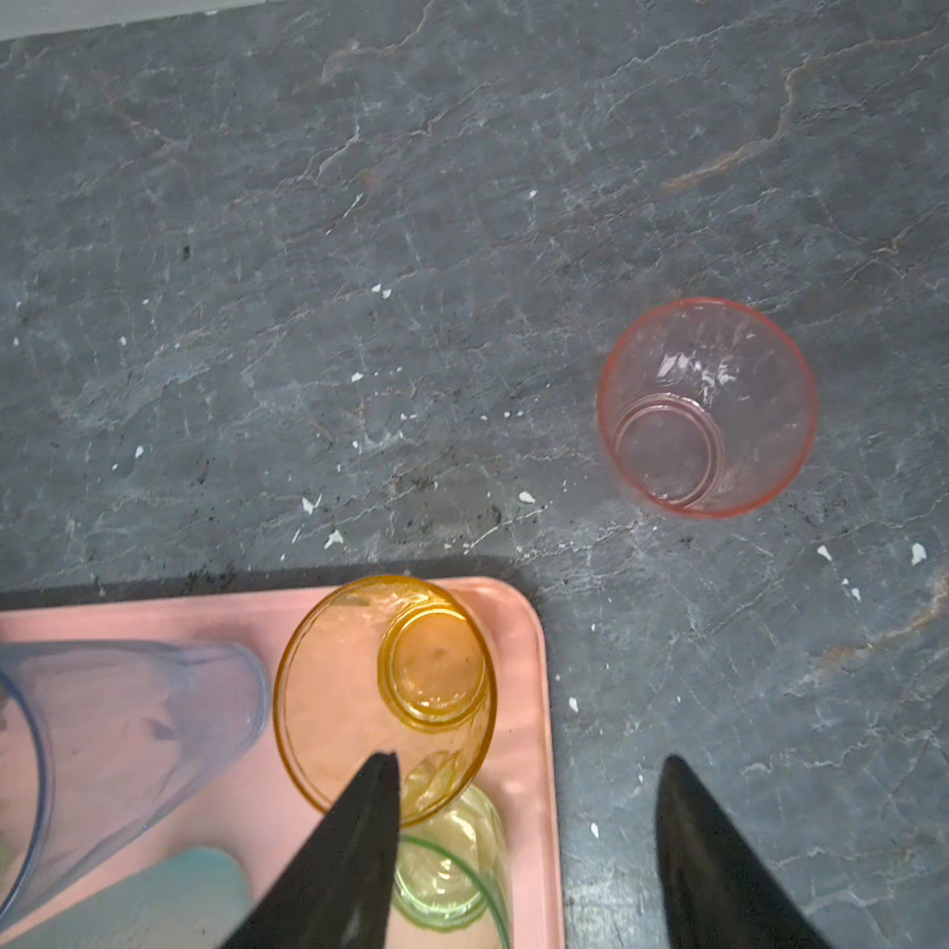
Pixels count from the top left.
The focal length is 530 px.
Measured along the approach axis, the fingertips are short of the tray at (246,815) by 114 mm.
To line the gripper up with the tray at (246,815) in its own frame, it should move 144 mm to the left and 187 mm down.
